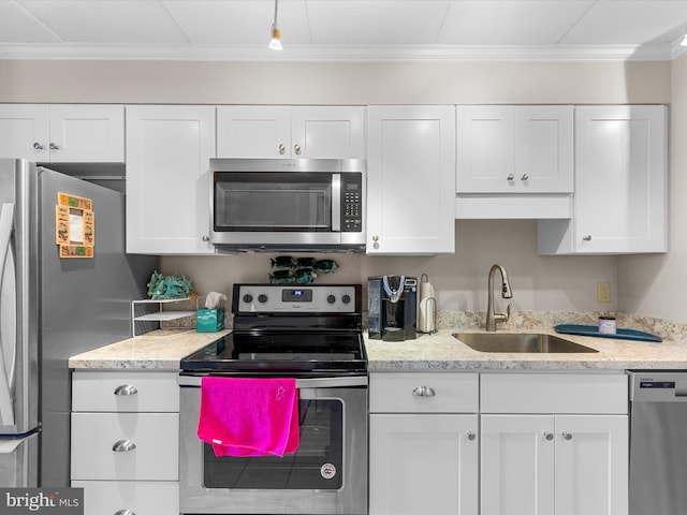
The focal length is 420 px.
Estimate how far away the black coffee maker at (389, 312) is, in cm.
210.5
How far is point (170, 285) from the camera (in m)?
2.312
